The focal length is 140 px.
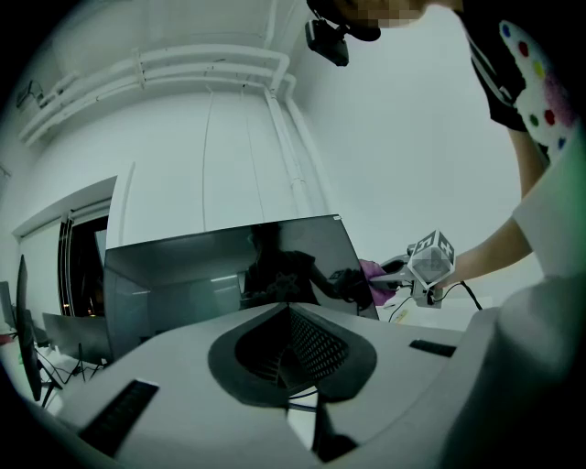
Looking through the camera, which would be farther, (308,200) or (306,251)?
(308,200)

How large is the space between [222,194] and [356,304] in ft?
2.536

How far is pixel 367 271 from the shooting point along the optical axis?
32.4 cm

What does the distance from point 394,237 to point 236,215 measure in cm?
92.7

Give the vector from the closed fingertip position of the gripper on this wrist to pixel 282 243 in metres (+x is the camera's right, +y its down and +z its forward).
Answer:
(-0.027, -0.031, 0.198)

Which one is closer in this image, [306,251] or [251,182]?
[306,251]

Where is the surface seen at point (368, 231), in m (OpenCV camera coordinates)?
(0.536, -0.014, 0.882)

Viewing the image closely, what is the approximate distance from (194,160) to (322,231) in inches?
34.18

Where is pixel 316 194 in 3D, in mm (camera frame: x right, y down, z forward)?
(173, -265, 917)

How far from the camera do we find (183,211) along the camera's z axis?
604mm

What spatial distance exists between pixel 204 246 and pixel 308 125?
1509 millimetres

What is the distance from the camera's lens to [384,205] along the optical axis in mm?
774

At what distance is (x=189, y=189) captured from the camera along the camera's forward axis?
0.642m

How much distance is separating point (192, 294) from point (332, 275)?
29.8 cm

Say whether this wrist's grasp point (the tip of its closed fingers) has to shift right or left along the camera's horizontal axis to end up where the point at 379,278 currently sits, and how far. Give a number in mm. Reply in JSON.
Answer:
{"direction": "right", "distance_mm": 204}

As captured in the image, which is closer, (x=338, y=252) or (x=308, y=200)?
(x=338, y=252)

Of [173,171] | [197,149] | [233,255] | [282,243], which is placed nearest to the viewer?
[233,255]

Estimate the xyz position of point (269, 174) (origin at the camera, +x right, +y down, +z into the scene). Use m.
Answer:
(-0.136, -0.376, 0.839)

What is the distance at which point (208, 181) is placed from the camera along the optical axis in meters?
0.689

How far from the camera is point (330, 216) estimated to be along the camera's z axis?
387 millimetres

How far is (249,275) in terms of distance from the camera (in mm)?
255

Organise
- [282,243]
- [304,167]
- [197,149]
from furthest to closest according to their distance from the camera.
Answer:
[304,167] > [197,149] > [282,243]

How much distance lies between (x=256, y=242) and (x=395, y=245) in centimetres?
83.7

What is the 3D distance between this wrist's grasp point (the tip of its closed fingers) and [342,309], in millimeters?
238

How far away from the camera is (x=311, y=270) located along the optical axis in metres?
0.299

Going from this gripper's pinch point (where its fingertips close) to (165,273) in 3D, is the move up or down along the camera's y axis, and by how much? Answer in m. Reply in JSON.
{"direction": "down", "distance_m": 0.026}

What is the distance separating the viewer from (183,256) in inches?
9.18
